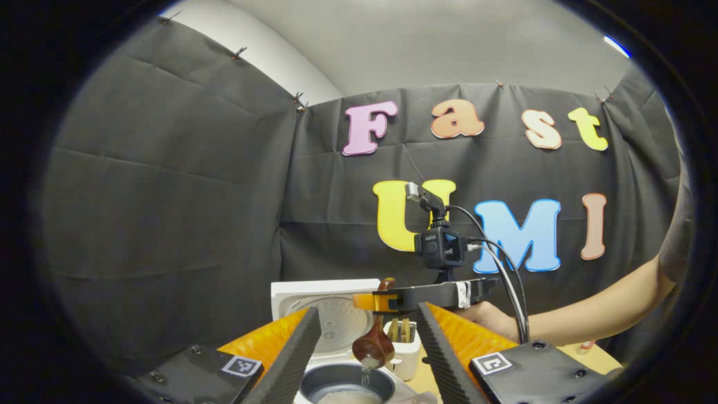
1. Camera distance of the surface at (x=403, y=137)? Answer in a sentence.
The picture puts the surface at (x=403, y=137) at a depth of 40.4 in.
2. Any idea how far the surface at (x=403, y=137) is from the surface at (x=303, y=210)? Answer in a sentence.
Going straight from the surface at (x=403, y=137) to the surface at (x=303, y=210) covers 25.5 in.
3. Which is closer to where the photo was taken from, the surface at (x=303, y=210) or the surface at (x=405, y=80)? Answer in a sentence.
Between the surface at (x=303, y=210) and the surface at (x=405, y=80), the lens is nearest to the surface at (x=303, y=210).
